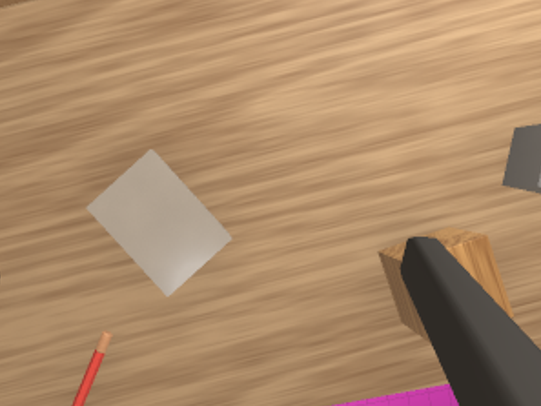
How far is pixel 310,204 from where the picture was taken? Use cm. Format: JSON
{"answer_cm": 37.4}

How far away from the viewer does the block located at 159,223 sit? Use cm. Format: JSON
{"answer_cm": 33.1}

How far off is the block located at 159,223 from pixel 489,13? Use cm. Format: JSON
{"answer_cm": 25.7}

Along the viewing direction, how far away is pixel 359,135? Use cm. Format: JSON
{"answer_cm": 37.6}

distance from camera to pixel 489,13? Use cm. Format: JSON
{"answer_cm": 38.3}

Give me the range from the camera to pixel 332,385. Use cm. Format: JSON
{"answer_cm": 38.2}

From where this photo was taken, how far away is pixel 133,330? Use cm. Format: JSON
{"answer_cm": 36.3}

